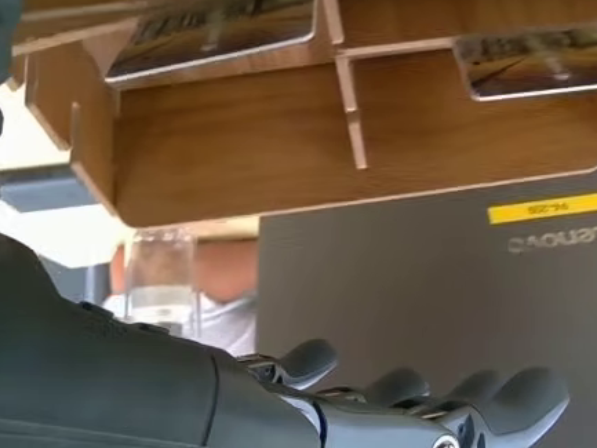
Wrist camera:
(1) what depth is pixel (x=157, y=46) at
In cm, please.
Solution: 17.3 cm
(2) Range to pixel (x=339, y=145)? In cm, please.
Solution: 24.2 cm
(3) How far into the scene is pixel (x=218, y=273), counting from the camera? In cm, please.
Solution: 66.3 cm
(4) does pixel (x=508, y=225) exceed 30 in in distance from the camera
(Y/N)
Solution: N
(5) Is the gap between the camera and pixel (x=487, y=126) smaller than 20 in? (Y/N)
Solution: Y
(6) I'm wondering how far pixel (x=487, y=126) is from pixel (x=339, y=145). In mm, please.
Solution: 61 mm
